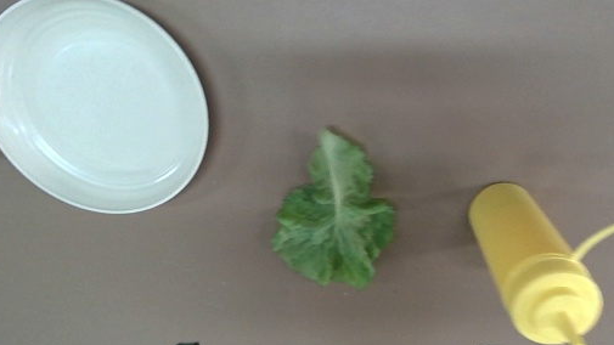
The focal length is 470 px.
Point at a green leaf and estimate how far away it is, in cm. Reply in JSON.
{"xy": [333, 232], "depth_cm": 46.5}
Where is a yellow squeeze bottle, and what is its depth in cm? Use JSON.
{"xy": [552, 299], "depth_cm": 31.4}
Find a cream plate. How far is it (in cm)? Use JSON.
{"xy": [96, 111], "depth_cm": 43.1}
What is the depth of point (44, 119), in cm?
43.2
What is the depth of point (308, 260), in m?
0.48
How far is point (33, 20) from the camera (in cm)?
39.1
